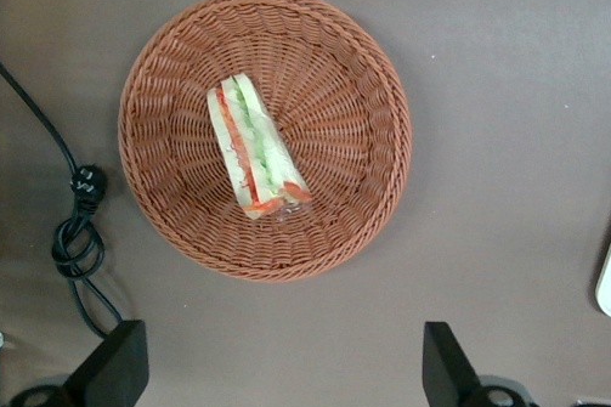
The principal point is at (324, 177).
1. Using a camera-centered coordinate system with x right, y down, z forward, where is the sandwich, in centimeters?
(-4.9, 0.6, 41.3)
